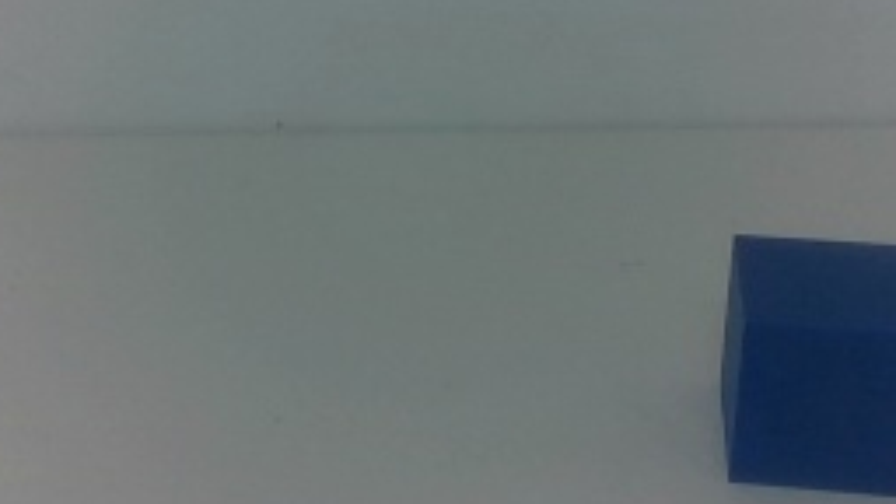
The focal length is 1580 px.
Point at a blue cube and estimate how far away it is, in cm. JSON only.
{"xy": [834, 337], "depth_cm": 40.6}
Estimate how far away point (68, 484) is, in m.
0.439
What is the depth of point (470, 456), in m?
0.446
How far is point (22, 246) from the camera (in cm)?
56.9
